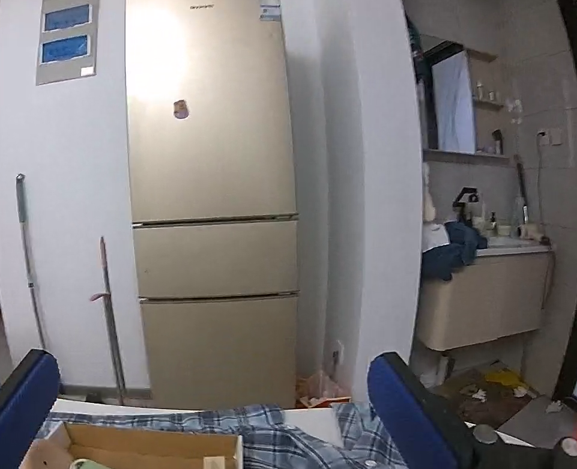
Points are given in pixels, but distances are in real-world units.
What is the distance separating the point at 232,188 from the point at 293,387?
718 mm

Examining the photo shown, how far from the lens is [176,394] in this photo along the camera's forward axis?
117.5 cm

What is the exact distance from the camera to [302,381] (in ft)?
5.056

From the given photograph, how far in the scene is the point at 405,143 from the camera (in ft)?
4.191

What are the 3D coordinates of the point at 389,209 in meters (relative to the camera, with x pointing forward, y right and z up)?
(1.297, 0.369, 0.091)

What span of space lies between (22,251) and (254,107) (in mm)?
1342

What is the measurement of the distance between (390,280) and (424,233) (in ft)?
0.752

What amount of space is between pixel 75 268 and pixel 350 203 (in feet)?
4.203

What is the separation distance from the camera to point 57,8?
1.345 meters

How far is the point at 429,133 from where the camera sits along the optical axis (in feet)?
5.944

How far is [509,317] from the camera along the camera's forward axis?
4.746 ft

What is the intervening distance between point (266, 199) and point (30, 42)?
149.3 cm

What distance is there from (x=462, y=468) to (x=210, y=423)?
0.489m

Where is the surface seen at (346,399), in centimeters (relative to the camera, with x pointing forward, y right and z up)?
(138.2, 25.9, -65.4)

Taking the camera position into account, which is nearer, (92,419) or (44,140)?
(92,419)

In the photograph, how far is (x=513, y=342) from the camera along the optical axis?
1.908 meters

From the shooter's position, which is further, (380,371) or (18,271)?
(18,271)

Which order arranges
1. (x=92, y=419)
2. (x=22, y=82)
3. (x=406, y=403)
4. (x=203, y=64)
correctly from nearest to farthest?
(x=406, y=403), (x=92, y=419), (x=203, y=64), (x=22, y=82)

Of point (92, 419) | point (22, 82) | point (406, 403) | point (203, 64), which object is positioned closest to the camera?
point (406, 403)

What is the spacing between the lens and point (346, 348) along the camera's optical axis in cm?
149.6

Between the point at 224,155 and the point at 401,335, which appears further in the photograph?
the point at 401,335

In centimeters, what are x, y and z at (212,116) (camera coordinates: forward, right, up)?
(108.2, -22.4, 36.7)

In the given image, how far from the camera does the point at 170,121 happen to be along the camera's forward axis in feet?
3.482
